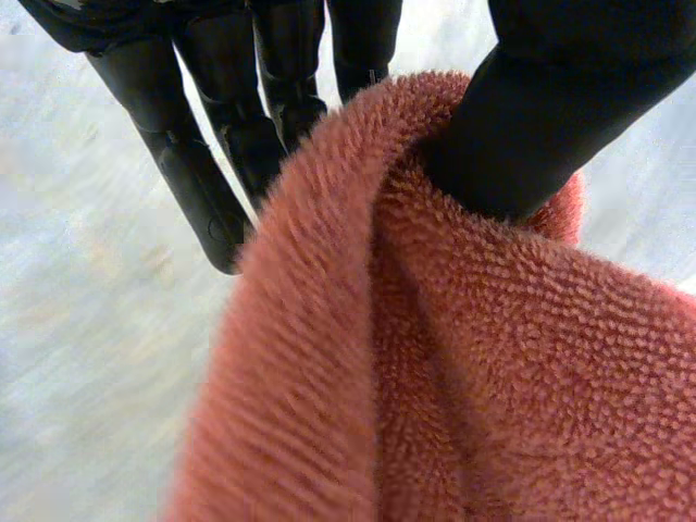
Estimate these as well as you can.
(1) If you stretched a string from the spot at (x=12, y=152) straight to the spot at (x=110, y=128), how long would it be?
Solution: 109mm
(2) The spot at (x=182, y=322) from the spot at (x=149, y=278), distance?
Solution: 66mm
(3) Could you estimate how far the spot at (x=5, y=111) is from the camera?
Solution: 502mm
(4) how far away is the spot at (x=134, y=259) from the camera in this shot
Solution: 513mm
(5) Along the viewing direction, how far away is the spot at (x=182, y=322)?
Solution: 516mm
